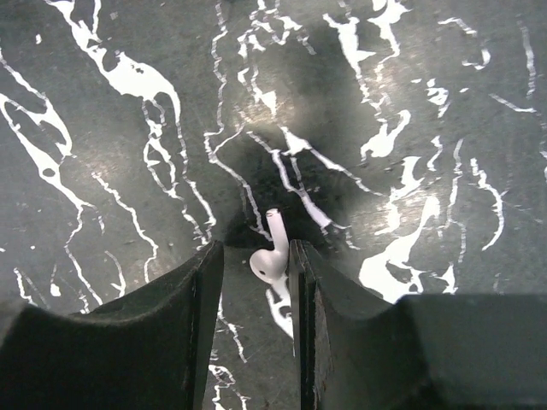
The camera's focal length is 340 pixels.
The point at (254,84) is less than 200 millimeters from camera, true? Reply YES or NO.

YES

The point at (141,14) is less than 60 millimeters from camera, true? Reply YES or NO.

NO

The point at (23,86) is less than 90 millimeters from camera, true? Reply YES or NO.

NO

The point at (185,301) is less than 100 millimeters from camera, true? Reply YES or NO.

YES

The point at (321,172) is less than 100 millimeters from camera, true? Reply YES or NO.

NO

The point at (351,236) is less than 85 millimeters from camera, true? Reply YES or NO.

NO

